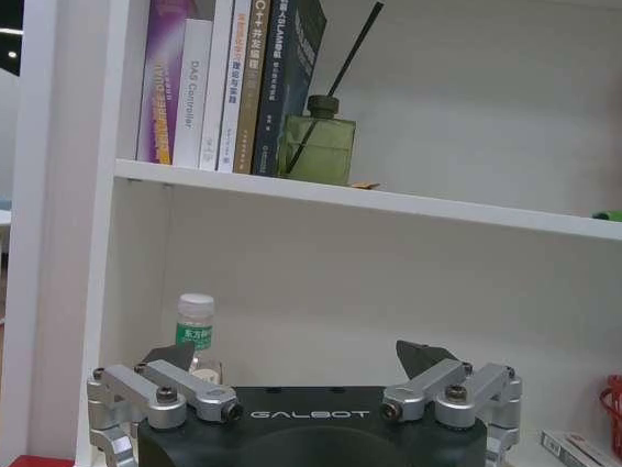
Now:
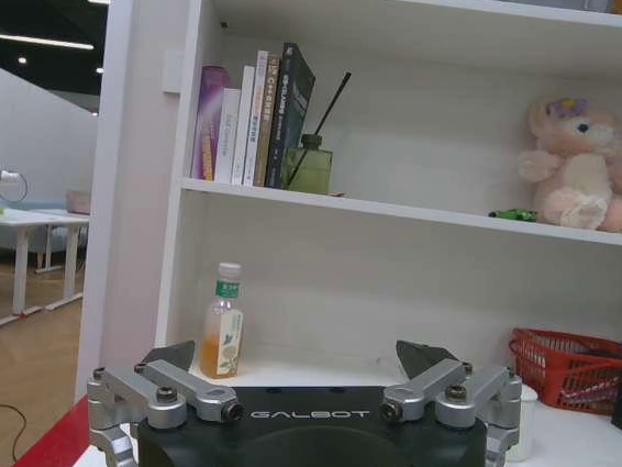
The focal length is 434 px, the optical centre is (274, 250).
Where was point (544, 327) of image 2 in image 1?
out of view
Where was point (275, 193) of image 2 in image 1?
[267, 185]
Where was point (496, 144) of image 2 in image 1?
[585, 115]
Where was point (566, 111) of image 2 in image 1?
out of view
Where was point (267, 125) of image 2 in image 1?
[255, 77]
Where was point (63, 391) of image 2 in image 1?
hidden
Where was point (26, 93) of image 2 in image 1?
[9, 85]
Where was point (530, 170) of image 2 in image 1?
out of view
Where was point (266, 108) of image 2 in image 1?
[253, 49]
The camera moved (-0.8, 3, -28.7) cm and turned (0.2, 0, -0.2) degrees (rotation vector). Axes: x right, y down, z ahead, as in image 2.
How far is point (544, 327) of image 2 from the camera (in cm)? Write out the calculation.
Same point in image 1: out of view, so can't triangulate
Depth ≈ 98.6 cm
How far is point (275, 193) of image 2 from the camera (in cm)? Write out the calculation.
Same point in image 1: (267, 185)
Lens distortion: small
Corrected for the turn = (267, 185) rotated by (-0.2, 0, 0.2) degrees = (267, 187)
Disparity in x = 267 − 275 = -8 px, too small to triangulate
Depth ≈ 74.2 cm
